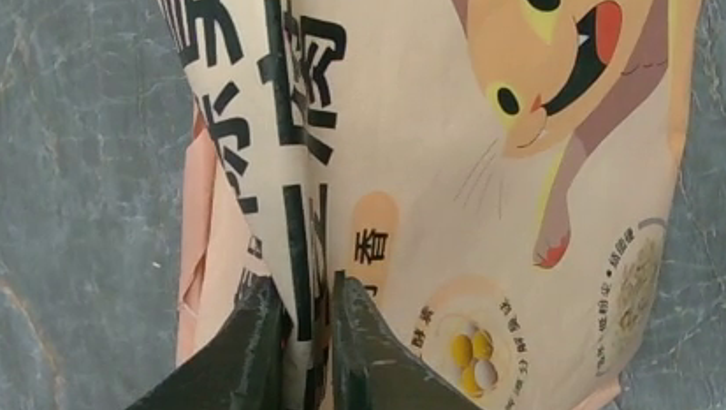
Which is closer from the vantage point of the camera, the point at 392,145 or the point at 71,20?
the point at 392,145

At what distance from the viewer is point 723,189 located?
0.27 metres

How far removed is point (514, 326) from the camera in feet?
0.59

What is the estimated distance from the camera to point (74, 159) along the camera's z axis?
16.49 inches

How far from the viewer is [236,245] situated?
0.14 meters

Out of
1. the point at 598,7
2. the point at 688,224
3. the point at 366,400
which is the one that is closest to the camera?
the point at 366,400

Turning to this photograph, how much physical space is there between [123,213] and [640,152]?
28.6 cm

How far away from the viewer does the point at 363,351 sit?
10.4 cm

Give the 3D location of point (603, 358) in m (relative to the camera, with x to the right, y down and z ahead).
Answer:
(0.067, 0.043, 0.216)

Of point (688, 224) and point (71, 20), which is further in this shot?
point (71, 20)

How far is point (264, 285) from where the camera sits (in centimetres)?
12.8

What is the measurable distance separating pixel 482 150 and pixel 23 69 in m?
0.35

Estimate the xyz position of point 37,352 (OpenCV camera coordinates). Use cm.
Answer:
(-20.3, 9.2, 46.2)

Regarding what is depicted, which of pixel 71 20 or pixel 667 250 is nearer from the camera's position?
pixel 667 250

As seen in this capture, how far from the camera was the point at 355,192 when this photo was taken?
140 millimetres

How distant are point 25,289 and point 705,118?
388 mm

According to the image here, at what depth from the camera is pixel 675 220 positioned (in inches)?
10.77

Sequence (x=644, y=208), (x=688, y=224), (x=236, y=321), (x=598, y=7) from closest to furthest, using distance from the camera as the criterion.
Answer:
(x=236, y=321)
(x=598, y=7)
(x=644, y=208)
(x=688, y=224)

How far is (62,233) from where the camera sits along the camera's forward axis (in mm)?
433

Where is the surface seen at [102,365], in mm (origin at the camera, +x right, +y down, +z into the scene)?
(-152, 93, 434)

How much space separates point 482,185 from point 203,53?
0.219 feet
